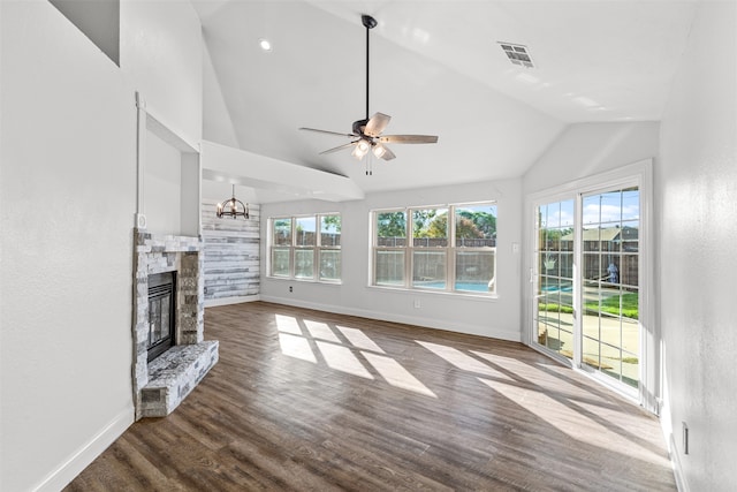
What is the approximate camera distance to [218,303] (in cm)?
820

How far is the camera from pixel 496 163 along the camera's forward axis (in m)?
5.18

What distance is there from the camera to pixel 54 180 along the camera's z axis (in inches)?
83.2

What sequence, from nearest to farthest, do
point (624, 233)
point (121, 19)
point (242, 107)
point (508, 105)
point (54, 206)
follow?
1. point (54, 206)
2. point (121, 19)
3. point (624, 233)
4. point (508, 105)
5. point (242, 107)

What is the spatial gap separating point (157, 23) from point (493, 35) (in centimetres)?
299

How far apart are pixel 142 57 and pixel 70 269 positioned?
75.8 inches

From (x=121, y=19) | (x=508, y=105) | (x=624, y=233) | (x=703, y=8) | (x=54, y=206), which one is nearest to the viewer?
(x=703, y=8)

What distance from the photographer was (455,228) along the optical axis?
244 inches

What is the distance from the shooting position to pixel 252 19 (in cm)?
431

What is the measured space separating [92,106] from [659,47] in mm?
3533

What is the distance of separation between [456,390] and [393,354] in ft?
4.15

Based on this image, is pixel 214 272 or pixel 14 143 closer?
pixel 14 143

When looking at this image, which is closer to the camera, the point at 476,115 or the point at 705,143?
the point at 705,143

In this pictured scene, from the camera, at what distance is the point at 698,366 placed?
1.73 meters

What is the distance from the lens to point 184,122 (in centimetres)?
384

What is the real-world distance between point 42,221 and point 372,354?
366cm

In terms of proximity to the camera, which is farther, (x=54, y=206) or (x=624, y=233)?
(x=624, y=233)

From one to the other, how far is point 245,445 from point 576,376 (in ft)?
11.5

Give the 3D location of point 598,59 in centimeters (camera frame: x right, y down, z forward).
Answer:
(149, -121, 232)

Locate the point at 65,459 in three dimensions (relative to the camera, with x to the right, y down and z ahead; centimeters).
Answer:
(-185, 130, 218)

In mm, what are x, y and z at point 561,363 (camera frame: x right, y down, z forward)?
(2348, 1430, 4355)

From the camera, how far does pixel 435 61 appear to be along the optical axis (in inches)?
153

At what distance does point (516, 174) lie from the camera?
5.31 m
